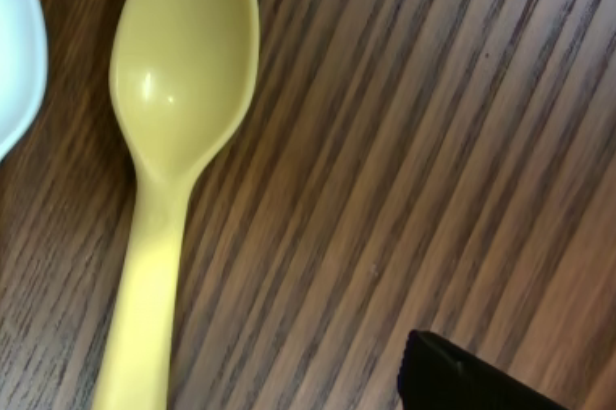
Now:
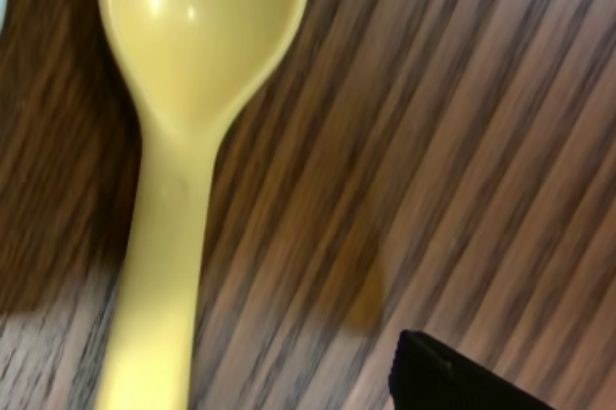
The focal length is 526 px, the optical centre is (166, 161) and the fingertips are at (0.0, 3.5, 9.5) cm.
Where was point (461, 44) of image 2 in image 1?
[371, 120]
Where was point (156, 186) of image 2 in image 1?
[145, 217]
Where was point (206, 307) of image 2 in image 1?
[184, 315]
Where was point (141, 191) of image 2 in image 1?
[135, 220]
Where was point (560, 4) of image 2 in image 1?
[440, 93]
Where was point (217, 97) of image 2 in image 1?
[190, 155]
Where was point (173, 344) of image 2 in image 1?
[157, 344]
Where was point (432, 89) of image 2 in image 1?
[351, 152]
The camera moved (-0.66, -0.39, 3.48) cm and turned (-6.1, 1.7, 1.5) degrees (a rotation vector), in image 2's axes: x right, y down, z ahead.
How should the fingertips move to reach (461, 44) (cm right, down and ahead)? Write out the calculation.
In image 1: (371, 120)
Lens distortion: small
Corrected for the turn = (371, 120) rotated by (6.1, -1.7, -1.5) degrees = (354, 59)
Shift in x = 354 − 461 = -107 px
Pixels from centre = 354 − 166 = 188 px
Depth = (focal length × move right − pixels from centre × move ahead) ÷ shift = (526 × (-0.66) − 188 × 3.48) ÷ (-107) = (-347.16 − 654.24) ÷ (-107) = -1001.4 ÷ (-107) = 9.4 cm
Right of the camera = (x − centre x) × depth ÷ focal length = (461 − 166) × 9.4 ÷ 526 = 5.3 cm
Down from the camera = (y − centre y) × depth ÷ focal length = (44 − 161) × 9.4 ÷ 526 = -2.1 cm
Offset = (right, down, depth) − fingertips = (5.3, -2.1, 9.4) − (0.0, 3.5, 9.5) = (5.3, -5.6, -0.1) cm
Between the fingers? no
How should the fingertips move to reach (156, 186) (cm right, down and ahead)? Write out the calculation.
In image 1: (145, 217)
Lens distortion: small
Corrected for the turn = (145, 217) rotated by (6.1, -1.7, -1.5) degrees = (130, 162)
Shift in x = 130 − 156 = -26 px
Pixels from centre = 130 − 166 = -36 px
Depth = (focal length × move right − pixels from centre × move ahead) ÷ shift = (526 × (-0.66) − (-36) × 3.48) ÷ (-26) = (-347.16 − (-125.28)) ÷ (-26) = -221.88 ÷ (-26) = 8.5 cm
Right of the camera = (x − centre x) × depth ÷ focal length = (156 − 166) × 8.5 ÷ 526 = -0.2 cm
Down from the camera = (y − centre y) × depth ÷ focal length = (186 − 161) × 8.5 ÷ 526 = 0.4 cm
Offset = (right, down, depth) − fingertips = (-0.2, 0.4, 8.5) − (0.0, 3.5, 9.5) = (-0.2, -3.1, -1.0) cm
Between the fingers? no
